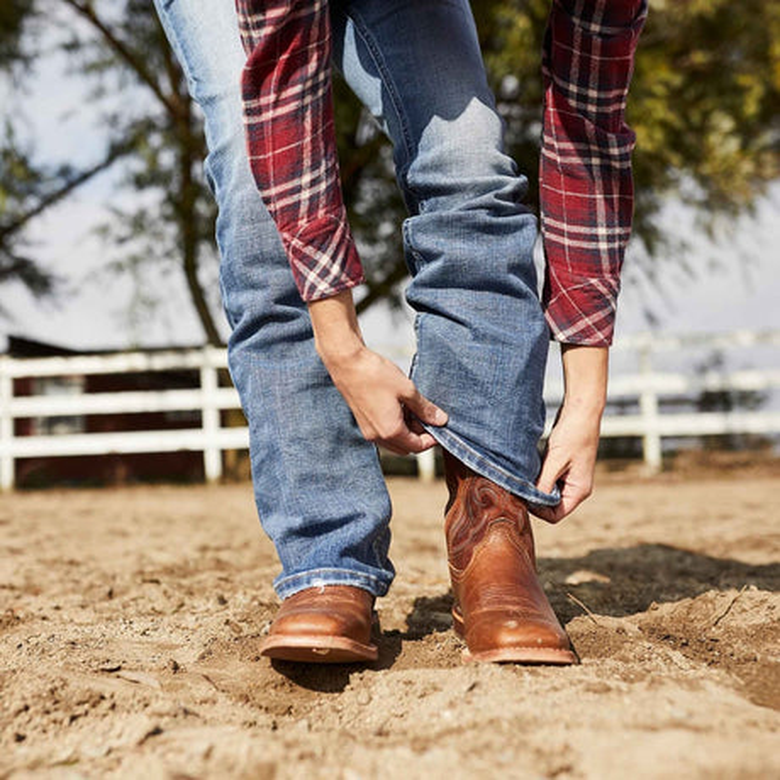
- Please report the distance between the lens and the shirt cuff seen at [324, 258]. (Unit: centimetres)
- I'd say 113.4 cm.
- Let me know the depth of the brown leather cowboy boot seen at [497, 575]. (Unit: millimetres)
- 1177 mm.
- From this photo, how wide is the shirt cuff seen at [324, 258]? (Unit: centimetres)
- 6.8 cm wide.
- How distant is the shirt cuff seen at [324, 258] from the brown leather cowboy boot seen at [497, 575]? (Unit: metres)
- 0.315 m
